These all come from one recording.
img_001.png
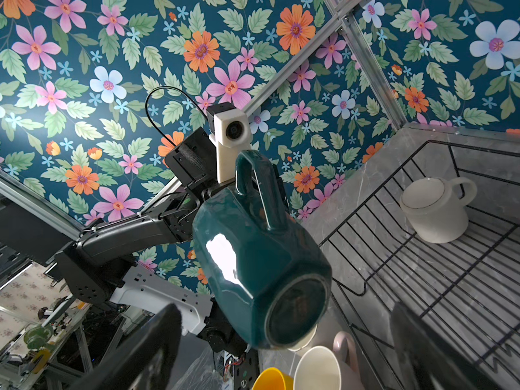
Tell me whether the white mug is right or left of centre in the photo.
Right
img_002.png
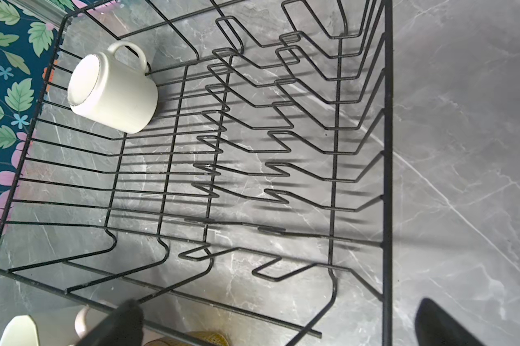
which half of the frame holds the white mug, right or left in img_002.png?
Left
